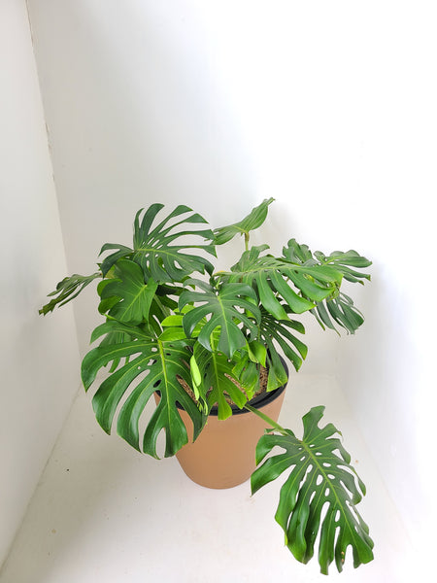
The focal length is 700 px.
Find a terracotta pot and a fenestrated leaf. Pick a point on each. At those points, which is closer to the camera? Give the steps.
Terracotta pot: at (227, 444), depth ≈ 181.7 cm
Fenestrated leaf: at (316, 493), depth ≈ 152.0 cm
Comparison: 152.0 < 181.7
Closer: fenestrated leaf
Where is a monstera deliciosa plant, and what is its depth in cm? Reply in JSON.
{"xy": [226, 356], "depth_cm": 155.1}
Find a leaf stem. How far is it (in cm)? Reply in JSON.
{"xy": [267, 420], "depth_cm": 173.2}
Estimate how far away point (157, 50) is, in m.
1.988
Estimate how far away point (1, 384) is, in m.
1.740
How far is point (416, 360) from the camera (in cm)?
177.4
